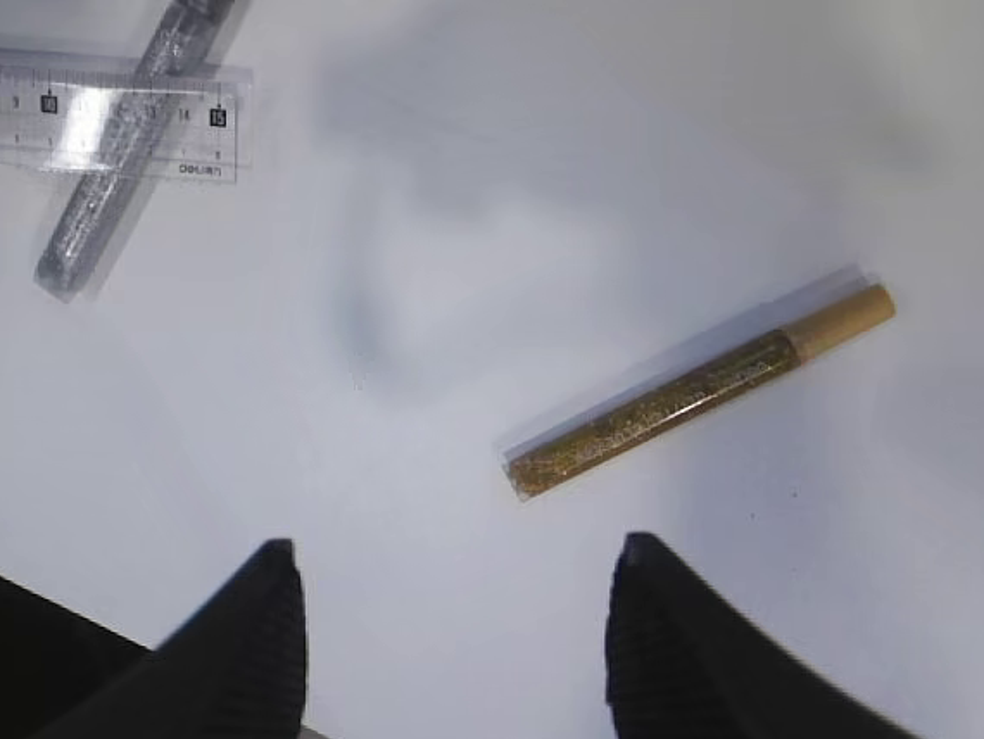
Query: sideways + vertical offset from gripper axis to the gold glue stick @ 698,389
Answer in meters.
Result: Right 0.080 meters, down 0.040 meters
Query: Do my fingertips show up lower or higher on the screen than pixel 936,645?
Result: Higher
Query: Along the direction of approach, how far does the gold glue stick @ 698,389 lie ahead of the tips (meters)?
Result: 0.140 meters
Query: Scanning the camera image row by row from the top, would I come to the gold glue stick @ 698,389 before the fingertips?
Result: Yes
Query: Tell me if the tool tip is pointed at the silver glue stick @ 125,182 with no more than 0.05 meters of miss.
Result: No
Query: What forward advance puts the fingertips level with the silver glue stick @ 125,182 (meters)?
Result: 0.168 meters
